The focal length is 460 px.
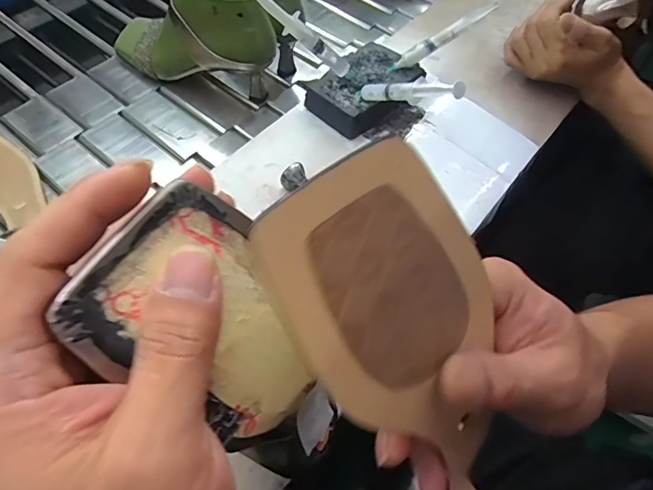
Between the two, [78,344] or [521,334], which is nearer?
[78,344]

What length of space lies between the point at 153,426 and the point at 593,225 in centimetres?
79.8

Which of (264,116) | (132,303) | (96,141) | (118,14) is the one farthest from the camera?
(118,14)

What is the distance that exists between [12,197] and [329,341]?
495 millimetres

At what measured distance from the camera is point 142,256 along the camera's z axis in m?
0.146

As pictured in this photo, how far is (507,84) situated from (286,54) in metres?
0.299

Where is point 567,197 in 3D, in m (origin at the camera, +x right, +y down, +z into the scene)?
(0.386, -0.077, 0.752)

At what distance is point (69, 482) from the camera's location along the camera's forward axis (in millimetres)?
116

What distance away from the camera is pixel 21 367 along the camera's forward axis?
122mm

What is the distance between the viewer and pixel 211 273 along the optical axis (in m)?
0.149

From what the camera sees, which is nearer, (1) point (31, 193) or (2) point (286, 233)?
(2) point (286, 233)

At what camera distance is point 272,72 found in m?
0.667

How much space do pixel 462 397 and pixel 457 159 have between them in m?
0.386

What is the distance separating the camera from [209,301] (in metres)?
0.146

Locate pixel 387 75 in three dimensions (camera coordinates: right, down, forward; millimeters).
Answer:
(70, -199, 540)

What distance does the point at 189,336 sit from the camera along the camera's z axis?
13.6 centimetres

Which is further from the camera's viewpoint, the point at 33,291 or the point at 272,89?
the point at 272,89

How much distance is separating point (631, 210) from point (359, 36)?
502mm

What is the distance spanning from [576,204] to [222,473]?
2.505ft

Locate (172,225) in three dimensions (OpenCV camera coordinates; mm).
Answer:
(-52, -7, 155)

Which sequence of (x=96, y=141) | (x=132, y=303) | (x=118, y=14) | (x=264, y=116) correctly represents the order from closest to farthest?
(x=132, y=303), (x=96, y=141), (x=264, y=116), (x=118, y=14)

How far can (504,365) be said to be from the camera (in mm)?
196

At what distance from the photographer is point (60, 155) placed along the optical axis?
21.45 inches
